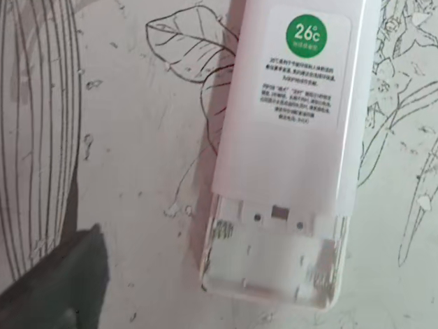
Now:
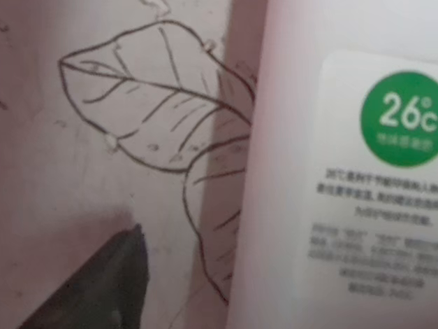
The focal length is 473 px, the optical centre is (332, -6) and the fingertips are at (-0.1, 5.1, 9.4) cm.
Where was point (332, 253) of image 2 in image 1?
[271, 98]
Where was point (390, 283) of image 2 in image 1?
[298, 114]
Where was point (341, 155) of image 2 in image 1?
[277, 51]
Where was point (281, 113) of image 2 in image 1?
[251, 33]
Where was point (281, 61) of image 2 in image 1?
[252, 10]
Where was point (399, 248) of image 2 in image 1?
[303, 96]
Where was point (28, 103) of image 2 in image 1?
[128, 45]
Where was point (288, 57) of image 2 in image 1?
[255, 8]
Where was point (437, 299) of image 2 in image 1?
[320, 123]
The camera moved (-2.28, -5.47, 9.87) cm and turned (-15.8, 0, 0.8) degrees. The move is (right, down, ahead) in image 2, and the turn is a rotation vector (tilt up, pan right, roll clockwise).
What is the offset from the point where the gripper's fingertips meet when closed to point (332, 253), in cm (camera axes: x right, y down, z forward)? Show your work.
Match in image 1: (271, 98)
Lens distortion: small
Corrected for the turn = (271, 98) rotated by (15.8, 0, -0.8) degrees = (273, -33)
Disparity in y = -33 - 253 = -286 px
Pixels from centre = -33 - (-6) = -27 px
Depth = (focal length * move down - pixels from centre * move ahead) / disparity = (473 * (-5.47) - (-27) * 9.87) / (-286) = (-2587.31 - (-266.49)) / (-286) = -2320.82 / (-286) = 8.1 cm
Right of the camera ~ 0.0 cm
Down from the camera ~ 4.2 cm
From the fingertips = (right, down, depth) - fingertips = (0.0, 4.2, 8.1) - (-0.1, 5.1, 9.4) = (0.1, -0.9, -1.3) cm
Between the fingers? maybe
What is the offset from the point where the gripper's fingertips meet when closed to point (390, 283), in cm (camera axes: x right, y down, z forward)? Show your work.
Match in image 1: (298, 114)
Lens distortion: small
Corrected for the turn = (298, 114) rotated by (15.8, 0, -0.8) degrees = (300, -18)
Disparity in y = -18 - 283 = -301 px
Pixels from centre = -18 - (-6) = -12 px
Depth = (focal length * move down - pixels from centre * move ahead) / disparity = (473 * (-5.47) - (-12) * 9.87) / (-301) = (-2587.31 - (-118.44)) / (-301) = -2468.87 / (-301) = 8.2 cm
Right of the camera ~ 1.0 cm
Down from the camera ~ 4.7 cm
From the fingertips = (right, down, depth) - fingertips = (1.0, 4.7, 8.2) - (-0.1, 5.1, 9.4) = (1.1, -0.4, -1.2) cm
Between the fingers? yes
